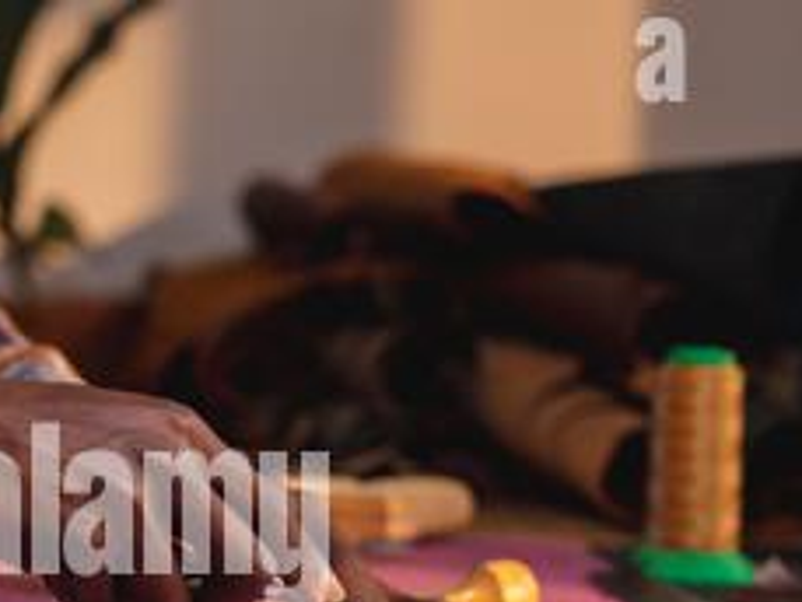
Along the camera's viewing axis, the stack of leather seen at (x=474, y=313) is 185.1 centimeters out.
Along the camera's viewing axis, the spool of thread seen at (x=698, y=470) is 145.3 centimeters out.
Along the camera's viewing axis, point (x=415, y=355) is 183.2 centimeters out.
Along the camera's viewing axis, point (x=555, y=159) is 210.8 centimeters out.
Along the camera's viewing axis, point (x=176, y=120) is 211.9 centimeters out.
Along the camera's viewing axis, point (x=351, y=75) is 210.3 centimeters out.
